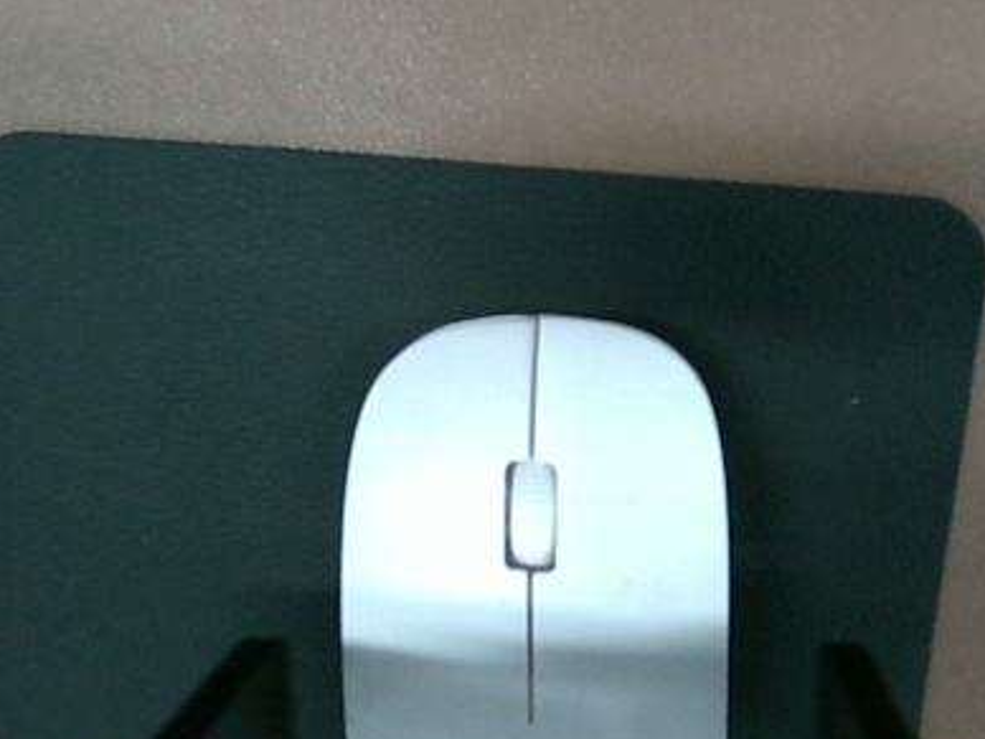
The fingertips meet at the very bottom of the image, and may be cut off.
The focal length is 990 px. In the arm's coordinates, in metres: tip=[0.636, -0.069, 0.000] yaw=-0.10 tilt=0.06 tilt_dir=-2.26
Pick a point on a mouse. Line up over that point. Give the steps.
Mouse: pixel (536, 519)
Spot straight below the gripper: (553, 705)
Error right in the picture ≈ 0.000 m
Error up in the picture ≈ 0.038 m
Picture right, in the arm's axes = (cos(yaw), sin(yaw)) = (cos(-0.10), sin(-0.10)) = (0.995, -0.100)
Picture up, in the arm's axes = (-sin(yaw), cos(yaw)) = (0.100, 0.995)
Move = error right × picture right + error up × picture up = 0.000 × (0.995, -0.100) + 0.038 × (0.100, 0.995) = (0.004, 0.038) m
New position = tip + move = (0.636, -0.069) + (0.004, 0.038) = (0.640, -0.031) m
Distance to move = √(0.004² + 0.038²) = 0.038 m
Already lined up (within 0.02 m)? 0.038 ≥ 0.02, so no
